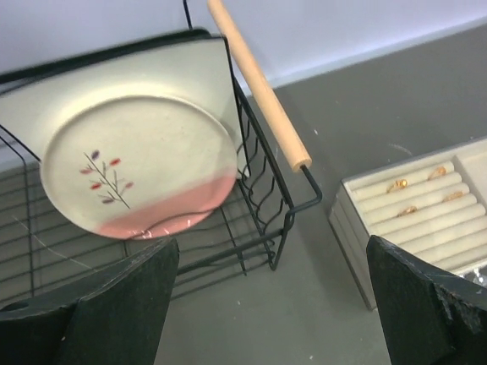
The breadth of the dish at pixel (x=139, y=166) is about 205 millimetres.
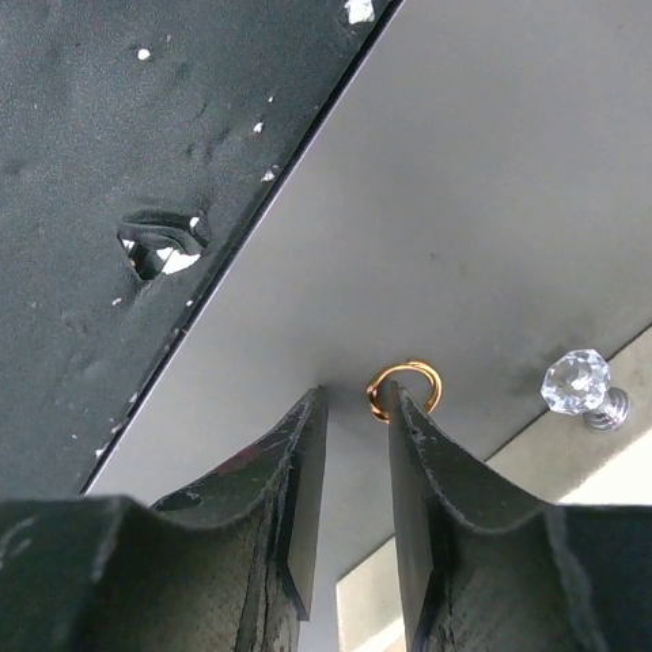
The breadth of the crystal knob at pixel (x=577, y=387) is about 15 millimetres.
